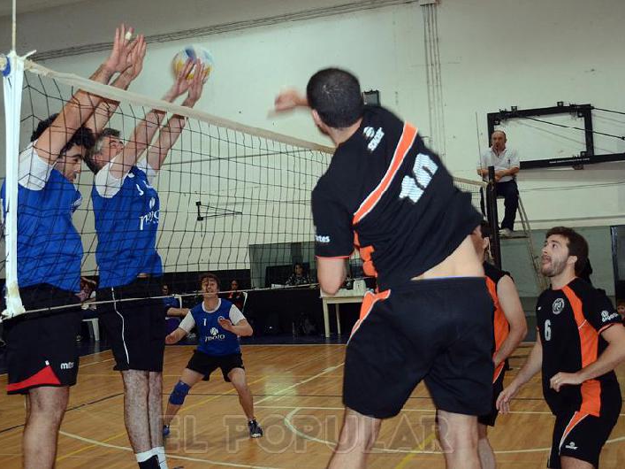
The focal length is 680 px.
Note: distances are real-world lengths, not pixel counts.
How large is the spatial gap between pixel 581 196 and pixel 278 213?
635 centimetres

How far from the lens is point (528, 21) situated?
1390 centimetres

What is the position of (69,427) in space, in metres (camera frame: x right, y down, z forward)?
(-2.47, 1.97, 6.92)

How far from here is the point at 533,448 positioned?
5472 mm

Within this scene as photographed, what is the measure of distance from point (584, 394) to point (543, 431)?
288 cm

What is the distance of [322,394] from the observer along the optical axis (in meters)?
8.13

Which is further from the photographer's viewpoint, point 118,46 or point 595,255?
point 595,255

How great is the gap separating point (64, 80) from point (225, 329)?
3526 millimetres

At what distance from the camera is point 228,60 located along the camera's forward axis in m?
16.1

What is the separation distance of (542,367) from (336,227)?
1.91m

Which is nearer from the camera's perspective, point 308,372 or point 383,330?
point 383,330

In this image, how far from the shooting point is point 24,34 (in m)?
17.9

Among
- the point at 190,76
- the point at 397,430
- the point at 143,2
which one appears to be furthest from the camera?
the point at 143,2

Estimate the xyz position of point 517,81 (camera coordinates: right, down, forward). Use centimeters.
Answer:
(417, -310, 1390)

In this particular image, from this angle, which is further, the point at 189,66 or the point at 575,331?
the point at 189,66

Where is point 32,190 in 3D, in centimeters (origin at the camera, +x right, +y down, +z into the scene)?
(-139, -22, 337)

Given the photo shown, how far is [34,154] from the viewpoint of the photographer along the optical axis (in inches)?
131

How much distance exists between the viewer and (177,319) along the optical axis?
13.8 m

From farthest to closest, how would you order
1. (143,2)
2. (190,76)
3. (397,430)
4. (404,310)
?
(143,2) > (397,430) > (190,76) > (404,310)

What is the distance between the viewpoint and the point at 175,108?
12.9 feet

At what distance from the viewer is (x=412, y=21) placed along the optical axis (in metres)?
14.7

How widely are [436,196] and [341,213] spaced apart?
347 millimetres

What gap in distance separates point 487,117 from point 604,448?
377 inches
